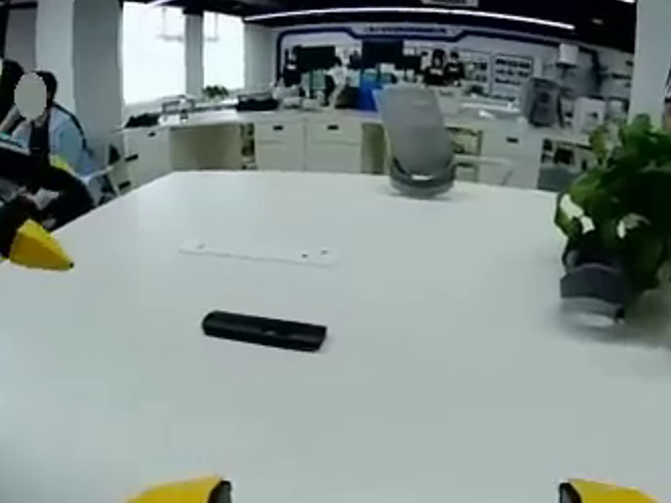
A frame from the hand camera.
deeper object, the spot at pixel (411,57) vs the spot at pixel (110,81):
the spot at pixel (411,57)
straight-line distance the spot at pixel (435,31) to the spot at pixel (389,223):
5.12 meters
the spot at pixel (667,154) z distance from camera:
0.45 meters
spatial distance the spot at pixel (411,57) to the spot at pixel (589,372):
5.20 meters
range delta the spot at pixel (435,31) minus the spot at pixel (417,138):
3.28 meters
